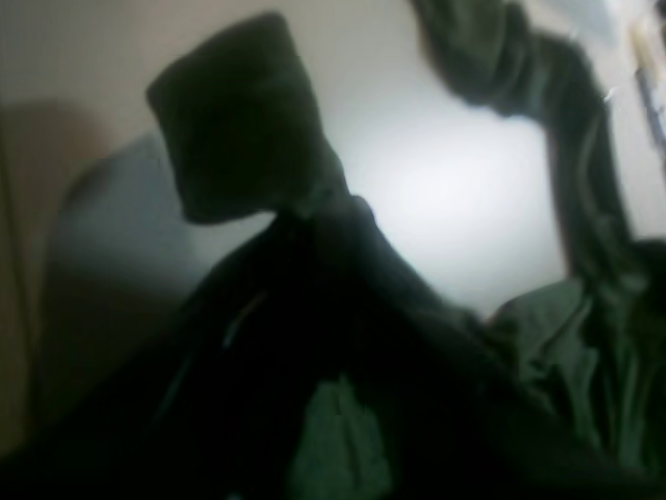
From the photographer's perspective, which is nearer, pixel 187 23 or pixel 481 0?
pixel 187 23

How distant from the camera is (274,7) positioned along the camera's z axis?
17.9cm

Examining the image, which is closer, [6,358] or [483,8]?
[6,358]

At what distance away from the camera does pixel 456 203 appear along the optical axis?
9.38 inches

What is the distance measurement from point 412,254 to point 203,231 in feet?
0.34

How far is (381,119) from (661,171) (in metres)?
0.60

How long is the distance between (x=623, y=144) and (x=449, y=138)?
383 millimetres

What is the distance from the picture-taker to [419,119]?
0.762ft

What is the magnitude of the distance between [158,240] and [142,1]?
0.08 m

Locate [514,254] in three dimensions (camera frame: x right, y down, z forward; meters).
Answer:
(0.110, 0.003, 0.267)

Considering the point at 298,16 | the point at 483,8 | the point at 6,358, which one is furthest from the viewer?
the point at 483,8

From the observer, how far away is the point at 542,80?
326 mm

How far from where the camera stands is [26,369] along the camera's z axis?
10.2 cm

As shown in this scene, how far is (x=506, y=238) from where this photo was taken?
0.27 meters

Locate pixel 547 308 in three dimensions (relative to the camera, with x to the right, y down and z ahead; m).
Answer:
(0.132, 0.036, 0.271)

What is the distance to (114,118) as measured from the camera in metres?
0.13

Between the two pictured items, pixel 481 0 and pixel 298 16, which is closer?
pixel 298 16

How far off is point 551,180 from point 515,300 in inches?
5.00

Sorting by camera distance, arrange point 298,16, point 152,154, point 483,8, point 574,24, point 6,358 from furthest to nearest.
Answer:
point 574,24 > point 483,8 > point 298,16 > point 152,154 > point 6,358

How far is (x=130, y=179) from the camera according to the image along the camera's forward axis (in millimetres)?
127

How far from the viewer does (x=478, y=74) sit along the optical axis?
0.897 feet

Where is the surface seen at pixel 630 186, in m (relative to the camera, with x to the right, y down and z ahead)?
(0.333, -0.072, 0.493)

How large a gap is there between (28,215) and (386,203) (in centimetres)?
13.7
